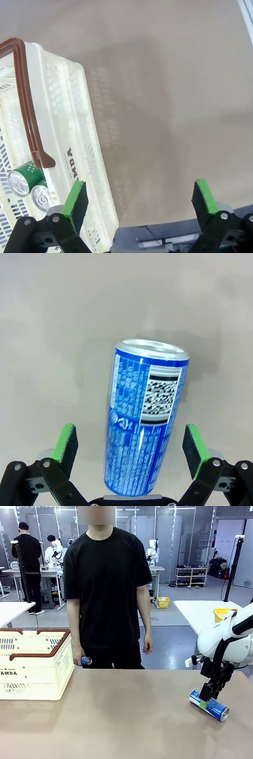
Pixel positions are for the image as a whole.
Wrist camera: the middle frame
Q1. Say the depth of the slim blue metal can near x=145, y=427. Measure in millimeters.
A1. Roughly 125 millimeters.

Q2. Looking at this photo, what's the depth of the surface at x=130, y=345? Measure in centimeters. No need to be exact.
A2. That's 12 centimeters.

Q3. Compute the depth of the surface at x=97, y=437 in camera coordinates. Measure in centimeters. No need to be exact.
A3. Its depth is about 20 centimeters.

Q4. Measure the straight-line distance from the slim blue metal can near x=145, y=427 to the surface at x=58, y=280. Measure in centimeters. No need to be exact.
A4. Best guess: 15 centimeters.

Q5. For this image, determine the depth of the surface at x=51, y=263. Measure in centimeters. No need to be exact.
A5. Somewhere near 15 centimeters.

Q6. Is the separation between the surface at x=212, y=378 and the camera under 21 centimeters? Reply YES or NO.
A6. YES

